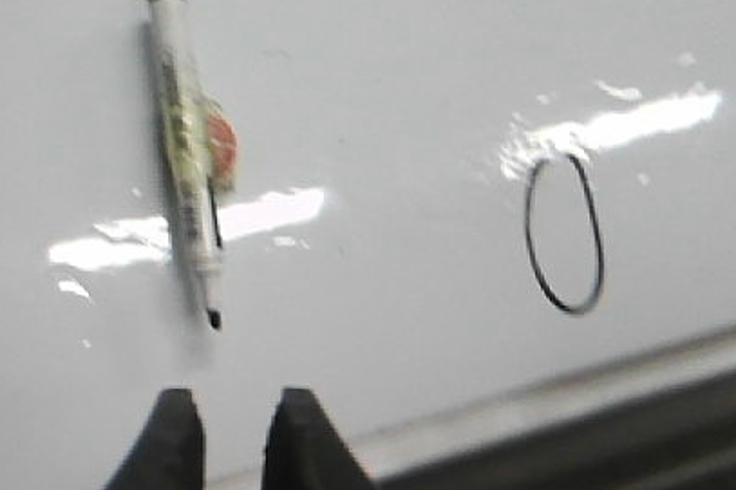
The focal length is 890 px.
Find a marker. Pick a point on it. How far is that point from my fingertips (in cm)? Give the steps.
Where the fingertips would meet: pixel (234, 452), depth ~ 11.6 cm
Marker: pixel (183, 98), depth ~ 34.5 cm
Ahead = object depth - fingertip depth = 34.5 - 11.6 = 22.9 cm
Right of the fingertips ~ -2.1 cm
Down from the fingertips ~ -7.2 cm
Straight-line distance = sqrt(ahead**2 + right**2 + down**2) = sqrt(22.9**2 + (-2.1)**2 + (-7.2)**2) = 24.1 cm
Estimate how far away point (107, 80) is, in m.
0.362
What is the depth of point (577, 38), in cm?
41.6
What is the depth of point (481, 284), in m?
0.395
